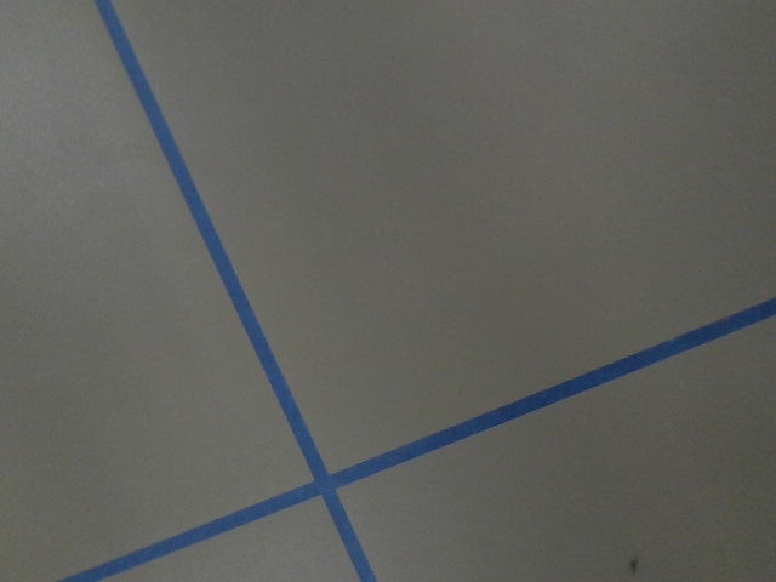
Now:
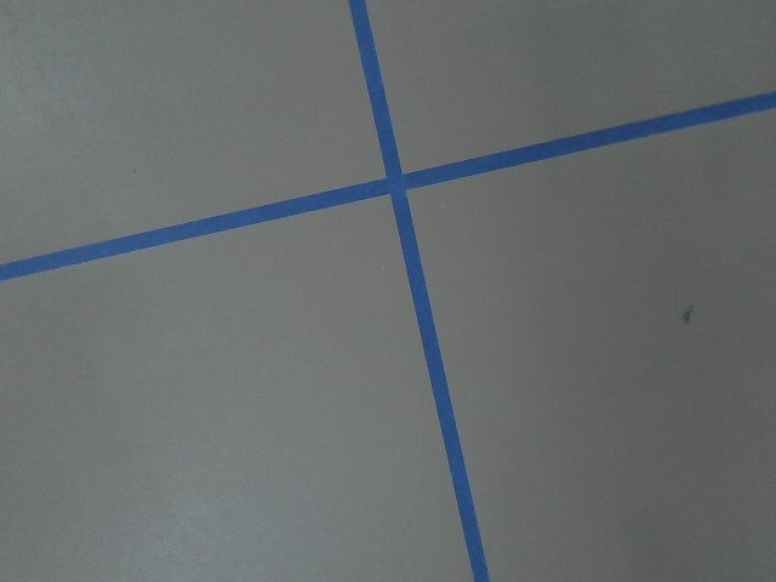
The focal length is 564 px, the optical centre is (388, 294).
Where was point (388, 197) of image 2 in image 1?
[320, 497]
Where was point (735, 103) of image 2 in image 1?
[639, 355]
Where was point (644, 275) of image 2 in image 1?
[582, 533]
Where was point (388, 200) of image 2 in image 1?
[320, 501]
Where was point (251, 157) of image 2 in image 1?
[187, 481]
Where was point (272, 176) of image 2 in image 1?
[209, 495]
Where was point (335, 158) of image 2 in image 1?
[263, 470]
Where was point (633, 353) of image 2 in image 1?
out of view
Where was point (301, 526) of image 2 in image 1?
out of view
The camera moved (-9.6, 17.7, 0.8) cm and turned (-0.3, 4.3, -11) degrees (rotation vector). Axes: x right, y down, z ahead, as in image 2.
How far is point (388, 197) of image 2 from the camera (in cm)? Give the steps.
Match in image 1: (320, 497)
Lens distortion: small
Without the rotation = (320, 497) rotated by (0.3, -4.3, 11) degrees = (239, 476)
Shift in y = 476 - 197 = 279 px
Pixels from centre = 476 - 294 = 182 px
Depth = (focal length * move down - pixels from centre * move ahead) / shift = (564 * 17.7 - 182 * 0.8) / 279 = (9982.8 - 145.6) / 279 = 9837.2 / 279 = 35.3 cm
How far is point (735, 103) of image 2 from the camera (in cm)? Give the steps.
Match in image 1: (639, 355)
Lens distortion: small
Without the rotation = (639, 355) rotated by (0.3, -4.3, 11) degrees = (575, 392)
Shift in y = 392 - 103 = 289 px
Pixels from centre = 392 - 294 = 98 px
Depth = (focal length * move down - pixels from centre * move ahead) / shift = (564 * 17.7 - 98 * 0.8) / 289 = (9982.8 - 78.4) / 289 = 9904.4 / 289 = 34.3 cm
